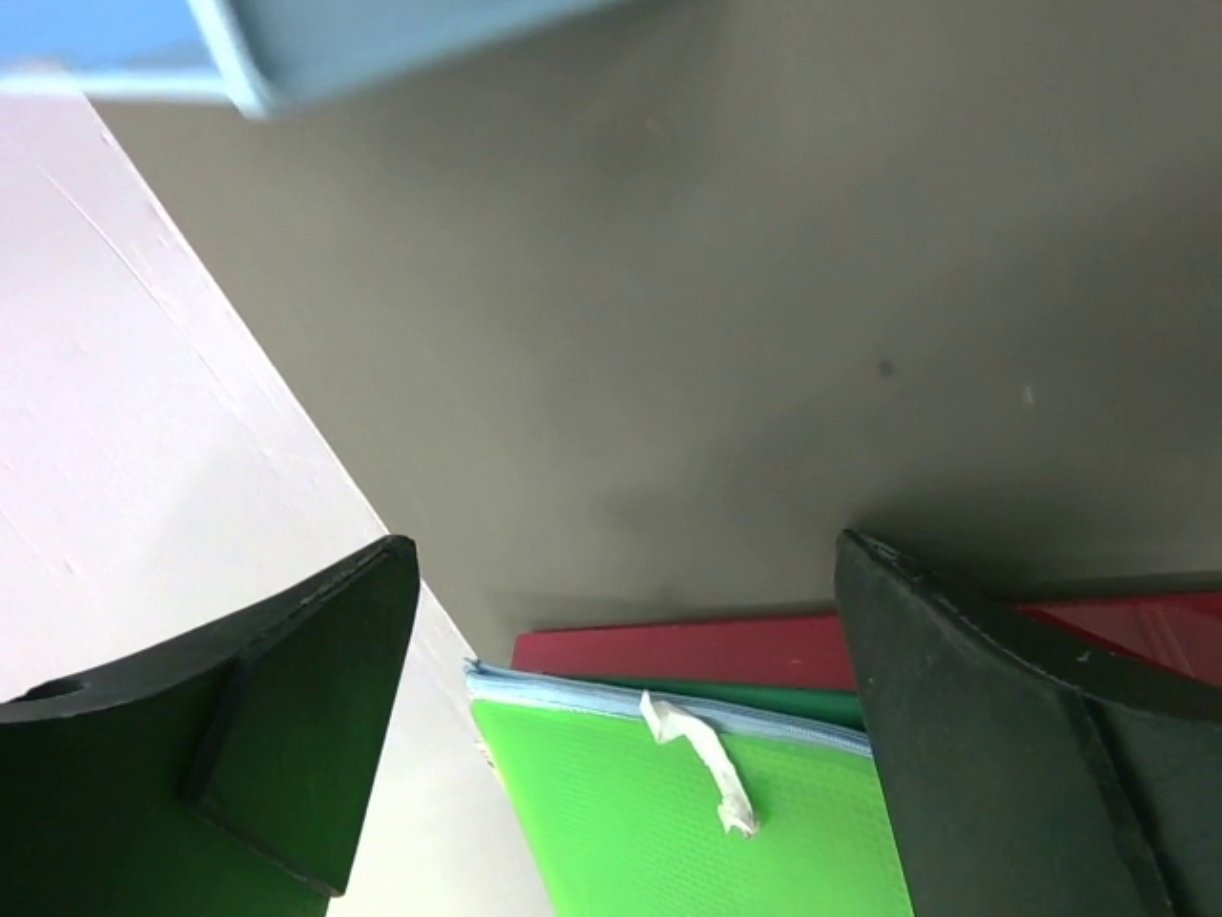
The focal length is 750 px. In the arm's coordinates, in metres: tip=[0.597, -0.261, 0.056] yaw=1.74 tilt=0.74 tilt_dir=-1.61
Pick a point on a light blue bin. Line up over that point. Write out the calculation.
Light blue bin: at (260, 56)
Spot straight below the gripper: (712, 481)
Gap right in the image ≈ -0.002 m
Gap up in the image ≈ 0.099 m
Image right, in the arm's axes = (cos(yaw), sin(yaw)) = (cos(1.74), sin(1.74)) = (-0.168, 0.986)
Image up, in the arm's axes = (-sin(yaw), cos(yaw)) = (-0.986, -0.168)
Move = gap right × image right + gap up × image up = -0.002 × (-0.168, 0.986) + 0.099 × (-0.986, -0.168) = (-0.097, -0.019) m
New position = tip + move = (0.597, -0.261) + (-0.097, -0.019) = (0.500, -0.280) m
Length of the move = √((-0.097)² + (-0.019)²) = 0.099 m
Lined up before moving (within 0.02 m)? 0.099 ≥ 0.02, so no
